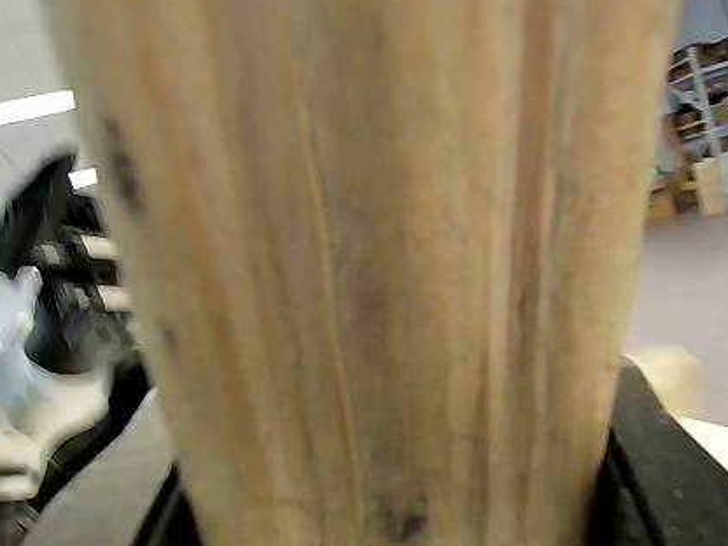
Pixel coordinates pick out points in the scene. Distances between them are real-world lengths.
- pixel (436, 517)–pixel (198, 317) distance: 34 mm
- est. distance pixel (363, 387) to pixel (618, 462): 32 mm
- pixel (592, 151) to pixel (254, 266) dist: 34 mm
